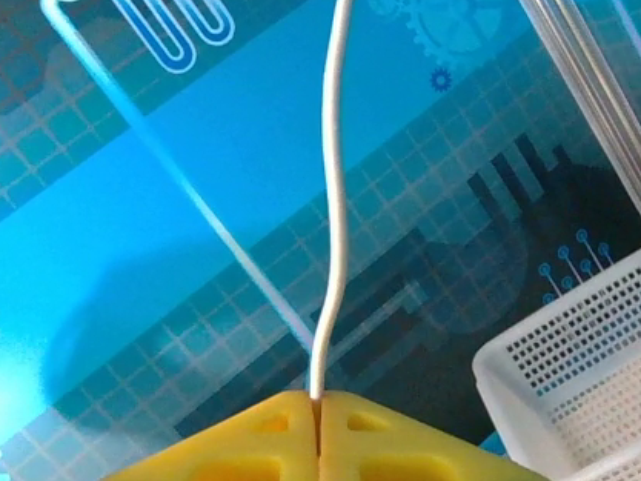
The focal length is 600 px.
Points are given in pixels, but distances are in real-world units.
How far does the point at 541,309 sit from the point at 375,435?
811mm

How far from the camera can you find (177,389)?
2.307ft

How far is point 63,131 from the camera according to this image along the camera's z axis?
0.626 m

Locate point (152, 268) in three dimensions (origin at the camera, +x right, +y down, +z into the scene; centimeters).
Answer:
(-18.8, 3.1, 67.5)

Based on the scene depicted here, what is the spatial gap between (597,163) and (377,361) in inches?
15.99

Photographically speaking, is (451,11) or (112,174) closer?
(112,174)

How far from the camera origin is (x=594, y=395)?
30.06 inches

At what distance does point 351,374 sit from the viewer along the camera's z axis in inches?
30.04

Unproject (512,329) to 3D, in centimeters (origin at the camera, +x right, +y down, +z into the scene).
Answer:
(24.9, 11.5, 79.3)

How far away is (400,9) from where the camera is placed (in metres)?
0.713

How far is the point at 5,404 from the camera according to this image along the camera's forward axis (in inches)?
25.67

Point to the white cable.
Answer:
[337,180]

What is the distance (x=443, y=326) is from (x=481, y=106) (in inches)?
11.31

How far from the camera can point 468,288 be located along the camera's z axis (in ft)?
2.605

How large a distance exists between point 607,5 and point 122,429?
75.6 cm

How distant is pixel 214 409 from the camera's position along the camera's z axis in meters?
0.720

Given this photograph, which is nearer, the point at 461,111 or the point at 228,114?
the point at 228,114

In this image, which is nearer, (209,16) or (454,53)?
(209,16)
